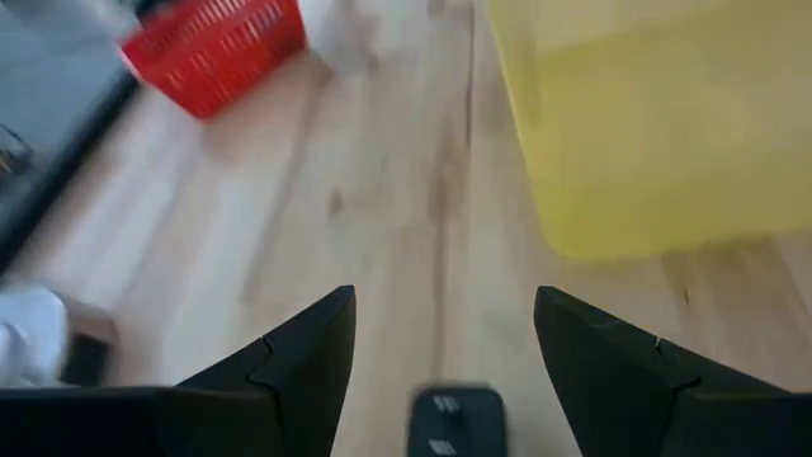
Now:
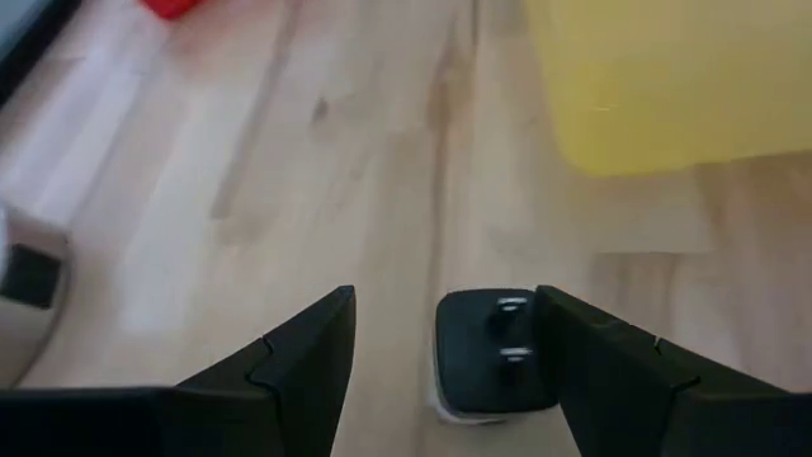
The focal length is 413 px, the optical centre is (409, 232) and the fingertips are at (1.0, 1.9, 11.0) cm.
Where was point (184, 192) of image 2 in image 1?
[216, 278]
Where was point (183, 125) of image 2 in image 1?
[215, 216]
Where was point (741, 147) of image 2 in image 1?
[704, 230]
